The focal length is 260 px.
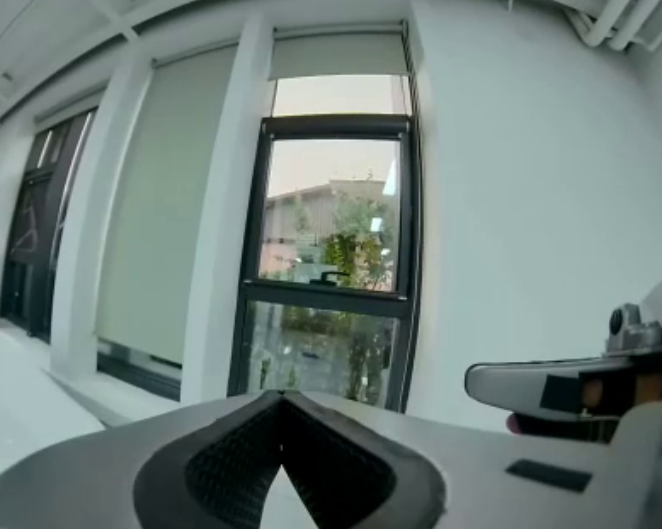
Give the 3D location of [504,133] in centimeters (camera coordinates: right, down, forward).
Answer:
(66.1, -47.7, 84.3)

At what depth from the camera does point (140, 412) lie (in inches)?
34.81

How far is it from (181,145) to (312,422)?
4.921 feet

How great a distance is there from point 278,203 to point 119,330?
1081 millimetres

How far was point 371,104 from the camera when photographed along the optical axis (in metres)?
1.281

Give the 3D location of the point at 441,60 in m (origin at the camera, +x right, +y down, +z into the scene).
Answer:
(0.497, -0.846, 0.908)

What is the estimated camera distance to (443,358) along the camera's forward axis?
75.9cm

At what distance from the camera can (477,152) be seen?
2.759 feet

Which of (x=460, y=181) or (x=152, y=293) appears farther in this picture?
(x=152, y=293)

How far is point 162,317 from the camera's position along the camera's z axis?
3.416 feet

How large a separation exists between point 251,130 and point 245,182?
0.260 m

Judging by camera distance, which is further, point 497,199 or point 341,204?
point 341,204

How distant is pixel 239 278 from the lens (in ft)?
3.648

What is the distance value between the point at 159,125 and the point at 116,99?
14.21 inches

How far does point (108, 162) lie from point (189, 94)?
63.8 centimetres

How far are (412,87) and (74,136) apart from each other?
255.0 centimetres

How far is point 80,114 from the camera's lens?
1385mm

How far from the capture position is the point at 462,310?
0.775 meters

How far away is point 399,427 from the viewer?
7.6 cm

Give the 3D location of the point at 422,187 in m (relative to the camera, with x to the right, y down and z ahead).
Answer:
(0.400, -0.326, 1.088)

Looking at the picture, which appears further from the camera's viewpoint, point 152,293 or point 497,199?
point 152,293
